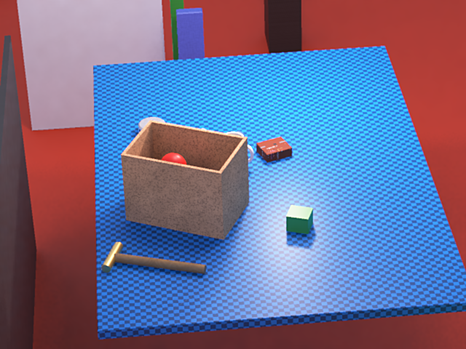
The distance from the camera to the block near (299, 219) is 4.30 metres.
The distance between the lens and the spot at (246, 156) is 4.37 metres.
The spot at (159, 149) lies at roughly 4.48 metres from the camera.
Between the box near (274, 149) and the hammer near (148, 262), the distance is 0.66 metres.
Comparing the hammer near (148, 262) and the spot at (27, 296), the more distant object is the spot at (27, 296).
